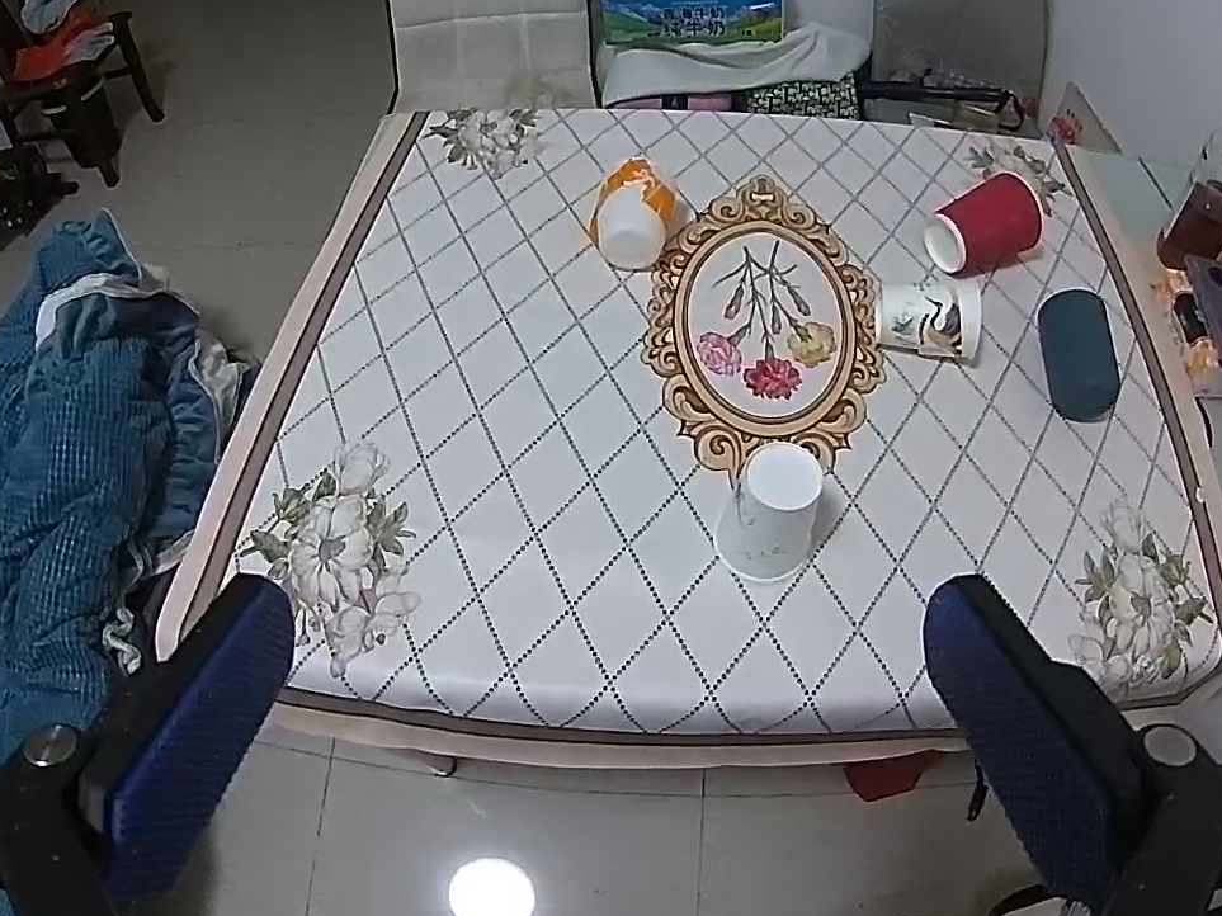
The side of the image the red cup @ (990, 226) must move toward to reach the white paper cup @ (772, 518) is the left.
The vertical direction in the picture that takes the white paper cup @ (772, 518) to the red cup @ (990, 226) is up.
